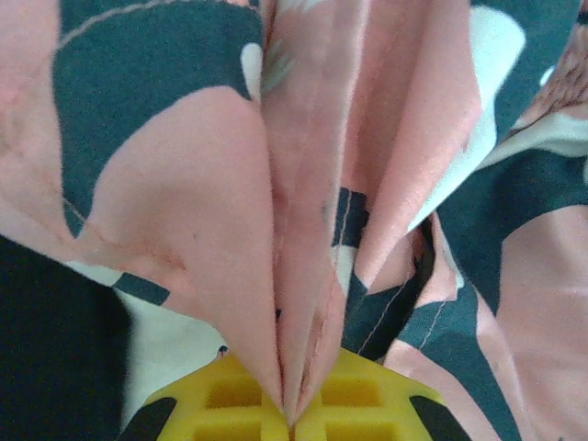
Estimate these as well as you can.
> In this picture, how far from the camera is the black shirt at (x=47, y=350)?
16.9 centimeters
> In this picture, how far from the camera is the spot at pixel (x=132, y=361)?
19.0 centimeters
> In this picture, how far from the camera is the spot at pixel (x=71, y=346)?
17.3 centimeters
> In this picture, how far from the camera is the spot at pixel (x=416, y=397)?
6.2 centimeters
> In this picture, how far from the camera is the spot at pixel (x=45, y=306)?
17.0 centimeters
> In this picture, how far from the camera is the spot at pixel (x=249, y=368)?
6.8 centimeters
